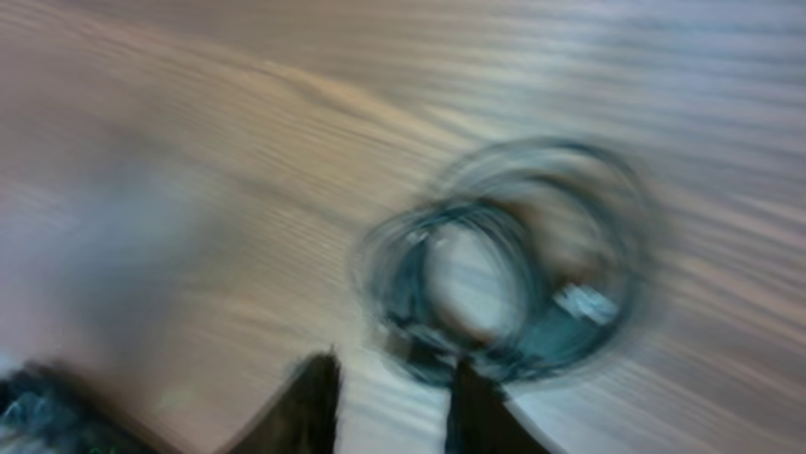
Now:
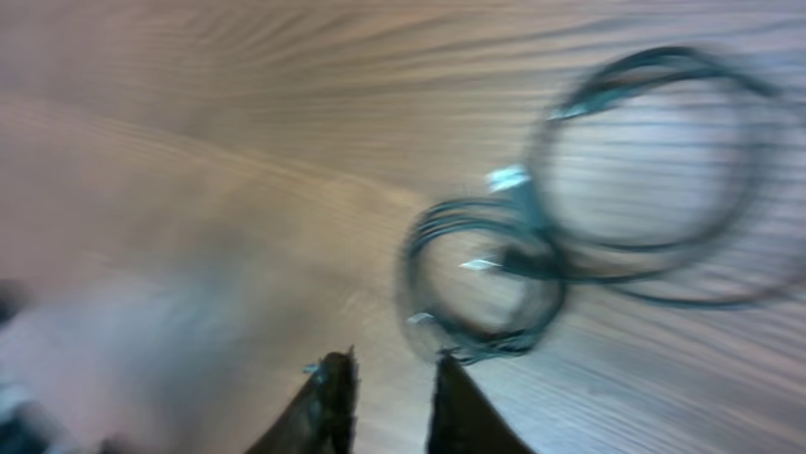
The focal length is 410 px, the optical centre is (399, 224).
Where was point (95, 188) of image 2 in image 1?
out of view
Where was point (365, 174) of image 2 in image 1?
[294, 61]
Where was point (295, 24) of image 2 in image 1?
out of view
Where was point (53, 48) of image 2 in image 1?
out of view
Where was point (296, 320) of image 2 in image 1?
[223, 240]
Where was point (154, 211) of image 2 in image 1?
[40, 105]
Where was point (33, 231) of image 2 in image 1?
out of view
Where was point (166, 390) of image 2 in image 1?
[91, 311]
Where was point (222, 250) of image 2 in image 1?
[129, 155]
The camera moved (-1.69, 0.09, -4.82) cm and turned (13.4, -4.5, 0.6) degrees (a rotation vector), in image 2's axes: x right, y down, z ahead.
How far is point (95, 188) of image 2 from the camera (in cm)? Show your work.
In image 1: out of view, so can't triangulate
Depth ≈ 47.2 cm
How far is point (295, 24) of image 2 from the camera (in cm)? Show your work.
In image 1: out of view, so can't triangulate
Depth ≈ 32.3 cm
